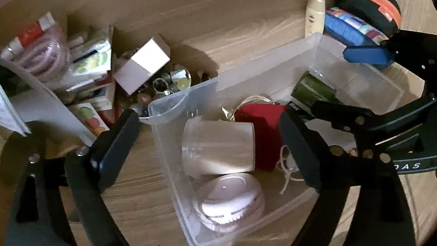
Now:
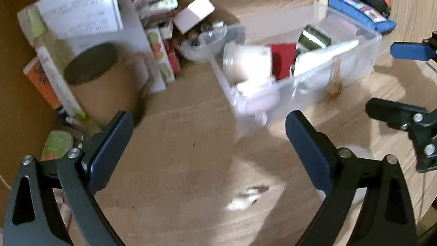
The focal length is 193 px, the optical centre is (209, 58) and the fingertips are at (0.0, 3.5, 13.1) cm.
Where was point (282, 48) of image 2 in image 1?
[270, 111]
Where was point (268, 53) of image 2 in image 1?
[248, 133]
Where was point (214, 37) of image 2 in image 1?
[171, 102]
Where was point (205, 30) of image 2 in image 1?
[160, 87]
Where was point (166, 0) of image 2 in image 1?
[98, 54]
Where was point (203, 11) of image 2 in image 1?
[154, 63]
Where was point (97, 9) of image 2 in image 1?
out of view
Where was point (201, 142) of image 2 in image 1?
[168, 243]
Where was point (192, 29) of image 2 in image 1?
[142, 86]
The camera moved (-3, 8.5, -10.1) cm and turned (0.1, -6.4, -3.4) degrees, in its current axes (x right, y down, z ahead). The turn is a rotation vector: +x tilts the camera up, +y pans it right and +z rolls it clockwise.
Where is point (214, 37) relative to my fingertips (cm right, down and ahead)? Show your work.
In image 1: (171, 102)
Lens distortion: small
With the camera's turn undone = (171, 102) rotated by (-0.1, 6.4, 3.4) degrees = (190, 100)
Parallax in y = 100 - 37 = 63 px
Pixels from centre = 100 - 58 = 42 px
Depth = (focal length * move down - pixels from centre * move ahead) / parallax = (193 * 8.5 - 42 * (-10.1)) / 63 = (1640.5 - (-424.2)) / 63 = 2064.7 / 63 = 32.8 cm
Right of the camera = (x - centre x) * depth / focal length = (214 - 209) * 32.8 / 193 = 0.8 cm
Down from the camera = (y - centre y) * depth / focal length = (37 - 58) * 32.8 / 193 = -3.6 cm
From the fingertips = (right, down, depth) - fingertips = (0.8, -3.6, 32.8) - (0.0, 3.5, 13.1) = (0.8, -7.1, 19.7) cm
If I closed now, would that point be between the fingertips? no
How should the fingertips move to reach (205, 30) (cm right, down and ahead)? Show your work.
In image 1: (160, 87)
Lens distortion: small
With the camera's turn undone = (160, 87) rotated by (-0.1, 6.4, 3.4) degrees = (181, 84)
Parallax in y = 84 - 30 = 54 px
Pixels from centre = 84 - 58 = 26 px
Depth = (focal length * move down - pixels from centre * move ahead) / parallax = (193 * 8.5 - 26 * (-10.1)) / 54 = (1640.5 - (-262.6)) / 54 = 1903.1 / 54 = 35.2 cm
Right of the camera = (x - centre x) * depth / focal length = (205 - 209) * 35.2 / 193 = -0.7 cm
Down from the camera = (y - centre y) * depth / focal length = (30 - 58) * 35.2 / 193 = -5.1 cm
From the fingertips = (right, down, depth) - fingertips = (-0.7, -5.1, 35.2) - (0.0, 3.5, 13.1) = (-0.7, -8.6, 22.1) cm
If I closed now, would that point be between the fingertips? no
